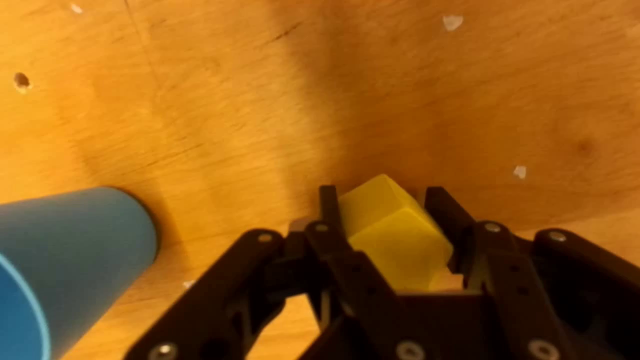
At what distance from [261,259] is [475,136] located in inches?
4.32

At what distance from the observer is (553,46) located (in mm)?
147

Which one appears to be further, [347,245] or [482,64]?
[482,64]

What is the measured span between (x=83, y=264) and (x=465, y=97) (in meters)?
0.175

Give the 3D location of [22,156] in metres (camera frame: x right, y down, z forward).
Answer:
(-0.173, -0.014, 0.212)

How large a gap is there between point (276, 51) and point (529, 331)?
5.74 inches

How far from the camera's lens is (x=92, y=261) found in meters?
0.156

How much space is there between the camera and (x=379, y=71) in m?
0.162

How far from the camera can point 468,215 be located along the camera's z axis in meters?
0.136

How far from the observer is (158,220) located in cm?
20.4

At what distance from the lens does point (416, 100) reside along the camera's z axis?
0.532 ft

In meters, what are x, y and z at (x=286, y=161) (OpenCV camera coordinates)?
(-0.017, -0.010, 0.181)

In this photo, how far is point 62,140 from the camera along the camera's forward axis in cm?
20.4

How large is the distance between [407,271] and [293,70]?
102mm

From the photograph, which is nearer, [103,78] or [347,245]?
[347,245]

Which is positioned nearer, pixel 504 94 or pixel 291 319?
pixel 504 94

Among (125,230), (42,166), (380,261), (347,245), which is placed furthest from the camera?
(42,166)

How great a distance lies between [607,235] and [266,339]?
0.176 m

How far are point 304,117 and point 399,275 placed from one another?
0.084m

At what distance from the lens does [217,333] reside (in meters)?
0.081

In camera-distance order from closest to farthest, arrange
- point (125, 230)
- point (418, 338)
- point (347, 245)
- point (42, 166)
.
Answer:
point (418, 338), point (347, 245), point (125, 230), point (42, 166)

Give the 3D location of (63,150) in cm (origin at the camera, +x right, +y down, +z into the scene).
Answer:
(-14.4, -1.7, 20.6)

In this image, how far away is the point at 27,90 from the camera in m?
0.201
